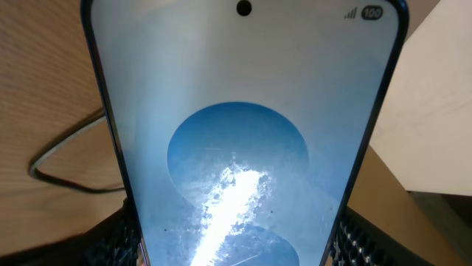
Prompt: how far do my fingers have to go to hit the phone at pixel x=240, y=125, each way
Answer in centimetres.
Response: 0.2 cm to the right; 4.4 cm up; 0.8 cm back

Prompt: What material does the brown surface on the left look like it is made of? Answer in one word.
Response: Wood

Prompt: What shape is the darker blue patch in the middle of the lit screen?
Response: Rounded, roughly oval

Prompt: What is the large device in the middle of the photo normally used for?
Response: It is used for making calls, sending messages and running apps.

